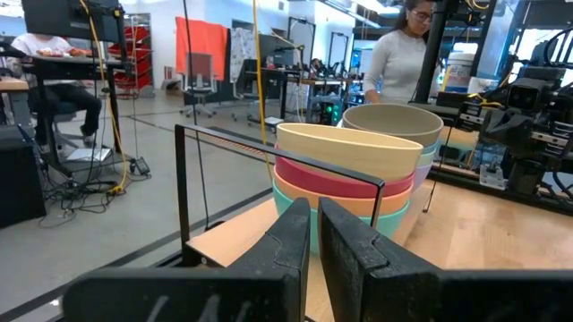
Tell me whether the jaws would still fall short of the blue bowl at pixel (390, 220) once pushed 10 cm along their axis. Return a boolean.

true

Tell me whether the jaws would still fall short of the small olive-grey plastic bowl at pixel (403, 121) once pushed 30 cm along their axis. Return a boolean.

true

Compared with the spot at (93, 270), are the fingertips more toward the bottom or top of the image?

top

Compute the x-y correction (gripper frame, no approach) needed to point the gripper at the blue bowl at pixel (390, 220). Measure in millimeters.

right: 89 / down: 93

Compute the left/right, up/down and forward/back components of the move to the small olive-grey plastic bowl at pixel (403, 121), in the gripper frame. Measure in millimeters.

right: 184 / down: 44 / forward: 394

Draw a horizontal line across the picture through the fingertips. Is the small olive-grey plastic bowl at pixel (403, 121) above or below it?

above

